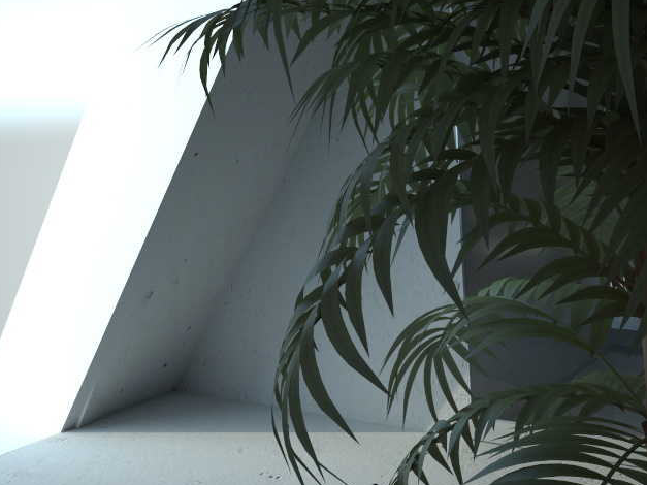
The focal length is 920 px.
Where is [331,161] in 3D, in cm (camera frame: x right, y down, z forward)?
(2, -21, 238)

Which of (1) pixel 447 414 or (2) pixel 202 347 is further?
(2) pixel 202 347

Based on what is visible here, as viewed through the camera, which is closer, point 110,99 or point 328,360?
point 110,99

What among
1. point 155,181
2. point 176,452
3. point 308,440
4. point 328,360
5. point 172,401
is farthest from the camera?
point 172,401

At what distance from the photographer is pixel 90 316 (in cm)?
235

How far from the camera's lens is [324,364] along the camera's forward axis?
8.15ft

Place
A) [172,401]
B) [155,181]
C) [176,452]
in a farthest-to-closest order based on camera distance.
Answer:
1. [172,401]
2. [176,452]
3. [155,181]

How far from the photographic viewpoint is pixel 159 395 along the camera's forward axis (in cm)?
279

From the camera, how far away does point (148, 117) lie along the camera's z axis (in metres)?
2.13

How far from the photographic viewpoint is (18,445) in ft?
7.89

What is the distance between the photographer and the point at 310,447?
61cm

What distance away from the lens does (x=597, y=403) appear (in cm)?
75

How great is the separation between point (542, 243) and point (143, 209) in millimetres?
1548

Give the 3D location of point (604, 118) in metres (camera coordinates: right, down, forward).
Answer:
(0.21, -0.09, 0.67)

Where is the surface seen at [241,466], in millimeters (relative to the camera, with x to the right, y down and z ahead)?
(-192, 527, 2157)

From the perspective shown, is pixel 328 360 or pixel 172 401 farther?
pixel 172 401

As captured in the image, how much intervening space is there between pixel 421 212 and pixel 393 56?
134 millimetres

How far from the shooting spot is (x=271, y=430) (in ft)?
7.88

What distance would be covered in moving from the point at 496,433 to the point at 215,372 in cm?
91

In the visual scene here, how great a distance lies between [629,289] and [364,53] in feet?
1.00

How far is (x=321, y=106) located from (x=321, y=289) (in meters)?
1.76

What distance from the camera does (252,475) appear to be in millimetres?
2101

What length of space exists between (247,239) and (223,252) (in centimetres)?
9
